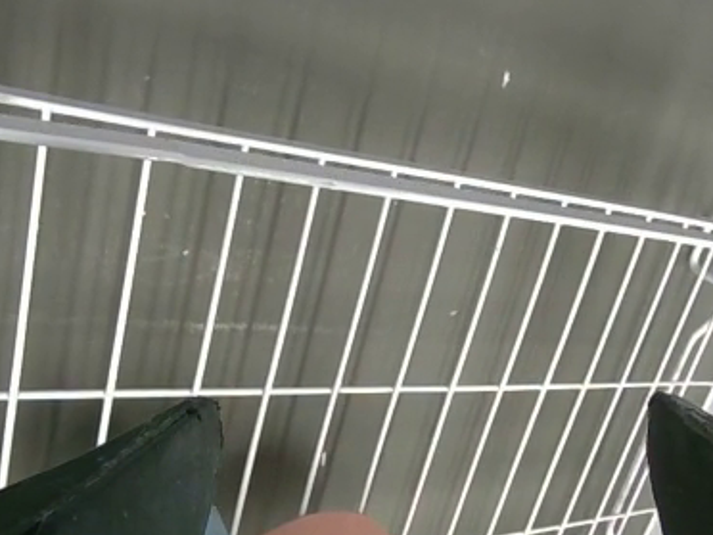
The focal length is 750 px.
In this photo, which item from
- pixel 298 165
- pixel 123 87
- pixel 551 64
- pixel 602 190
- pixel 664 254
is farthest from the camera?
pixel 664 254

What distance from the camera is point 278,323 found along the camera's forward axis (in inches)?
12.01

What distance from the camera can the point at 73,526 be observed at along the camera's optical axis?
3.60 inches

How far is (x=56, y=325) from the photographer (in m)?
0.266

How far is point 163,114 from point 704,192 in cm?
29.0

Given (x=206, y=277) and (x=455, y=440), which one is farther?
(x=455, y=440)

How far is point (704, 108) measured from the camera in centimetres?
37.3

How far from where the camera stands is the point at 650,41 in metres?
0.341

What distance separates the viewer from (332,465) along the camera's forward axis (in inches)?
13.60

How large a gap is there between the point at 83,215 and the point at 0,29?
60 mm

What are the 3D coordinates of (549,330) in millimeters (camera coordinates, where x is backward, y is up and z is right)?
(-379, -33, 100)

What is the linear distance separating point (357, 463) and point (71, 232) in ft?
0.554

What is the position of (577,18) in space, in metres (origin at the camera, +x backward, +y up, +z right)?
(-0.318, 0.106, 0.095)

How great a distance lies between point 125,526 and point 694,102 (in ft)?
1.160

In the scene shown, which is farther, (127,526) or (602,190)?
(602,190)

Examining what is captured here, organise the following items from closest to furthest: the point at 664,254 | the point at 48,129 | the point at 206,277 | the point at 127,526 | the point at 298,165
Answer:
the point at 127,526 < the point at 48,129 < the point at 298,165 < the point at 206,277 < the point at 664,254

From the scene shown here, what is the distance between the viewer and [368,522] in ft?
0.989

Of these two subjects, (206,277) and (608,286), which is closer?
(206,277)

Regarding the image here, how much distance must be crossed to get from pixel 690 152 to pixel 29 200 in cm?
31.1

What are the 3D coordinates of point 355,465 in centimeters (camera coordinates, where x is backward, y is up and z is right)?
(-35.2, -9.4, 0.0)

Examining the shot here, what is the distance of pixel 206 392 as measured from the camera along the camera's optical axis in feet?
0.960

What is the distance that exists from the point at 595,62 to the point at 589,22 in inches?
0.72

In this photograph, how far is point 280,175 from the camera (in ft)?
0.545
